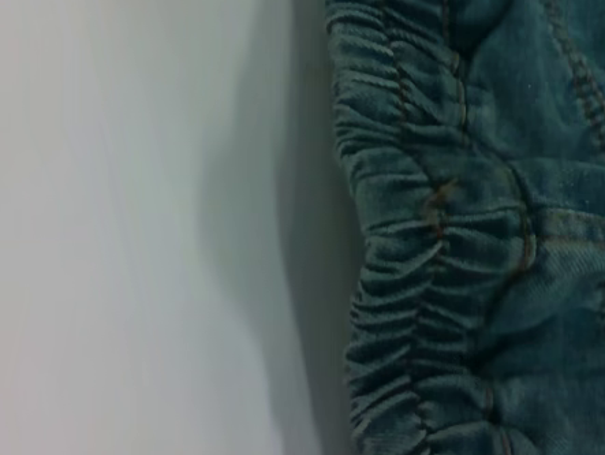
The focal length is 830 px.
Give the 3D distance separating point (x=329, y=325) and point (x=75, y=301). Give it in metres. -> approx 0.063 metres
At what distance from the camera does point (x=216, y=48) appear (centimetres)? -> The camera is 21.3 centimetres from point (x=216, y=48).
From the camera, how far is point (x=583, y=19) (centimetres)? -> The depth is 28.6 centimetres.
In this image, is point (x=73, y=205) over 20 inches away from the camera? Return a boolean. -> false
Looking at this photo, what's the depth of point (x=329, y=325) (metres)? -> Depth: 0.210 metres.
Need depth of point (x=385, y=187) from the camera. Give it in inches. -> The depth is 7.8 inches.
